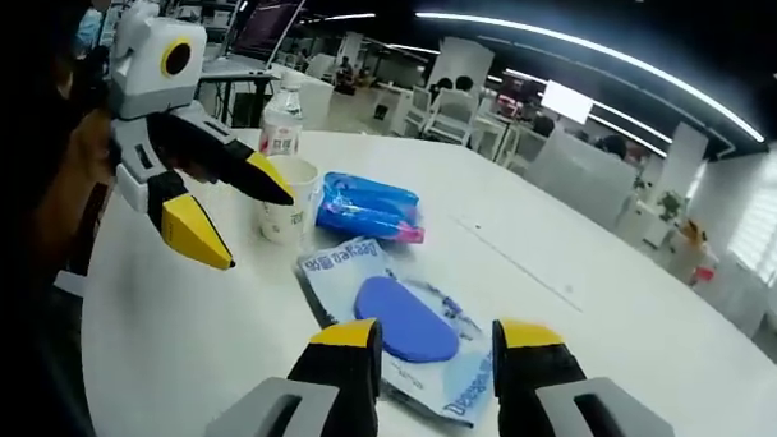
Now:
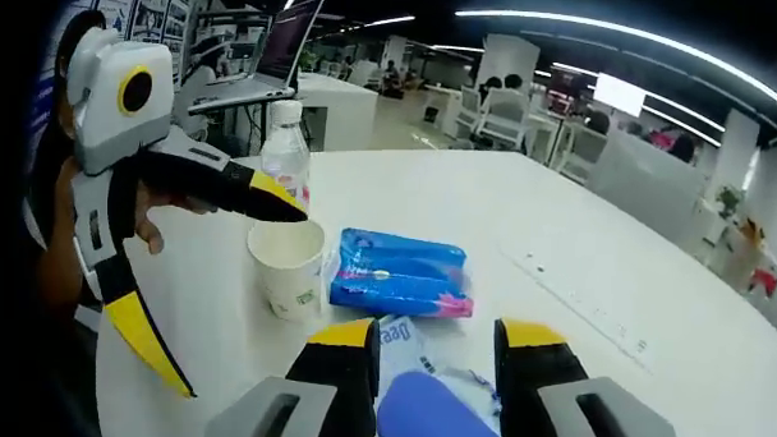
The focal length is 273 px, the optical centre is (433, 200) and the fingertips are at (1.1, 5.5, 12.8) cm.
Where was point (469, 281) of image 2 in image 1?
[420, 216]
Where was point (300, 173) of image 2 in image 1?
[295, 127]
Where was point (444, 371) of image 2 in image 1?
[404, 280]
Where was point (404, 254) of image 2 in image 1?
[372, 195]
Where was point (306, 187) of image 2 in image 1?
[297, 140]
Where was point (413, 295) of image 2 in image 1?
[378, 220]
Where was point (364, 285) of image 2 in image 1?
[343, 211]
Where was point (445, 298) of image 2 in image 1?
[402, 224]
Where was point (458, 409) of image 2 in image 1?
[418, 307]
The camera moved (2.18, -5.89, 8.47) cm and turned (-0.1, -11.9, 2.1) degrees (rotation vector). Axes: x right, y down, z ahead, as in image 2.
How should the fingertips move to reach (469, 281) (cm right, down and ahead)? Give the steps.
Match in image 1: (420, 216)
Lens distortion: small
Corrected for the turn = (420, 216) rotated by (0.1, 11.9, -2.1) degrees = (478, 215)
Shift in y = 215 − 281 = -66 px
Pixels from centre = 215 − 200 = 15 px
Depth = (focal length × move down − pixels from centre × move ahead) ÷ shift = (273 × (-5.89) − 15 × 8.47) ÷ (-66) = (-1607.97 − 127.05) ÷ (-66) = -1735.02 ÷ (-66) = 26.3 cm
Right of the camera ≈ 3.6 cm
Down from the camera ≈ 8.1 cm
From the fingertips = (right, down, depth) − fingertips = (3.6, 8.1, 26.3) − (1.1, 5.5, 12.8) = (2.5, 2.6, 13.5) cm
Between the fingers? no
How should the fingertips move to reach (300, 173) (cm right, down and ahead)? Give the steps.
Match in image 1: (295, 127)
Lens distortion: too large to triangulate
Estimated depth ≈ 24.6 cm
Right of the camera ≈ -13.1 cm
Down from the camera ≈ -2.8 cm
From the fingertips = (right, down, depth) − fingertips = (-13.1, -2.8, 24.6) − (1.1, 5.5, 12.8) = (-14.2, -8.3, 11.8) cm
Between the fingers? no
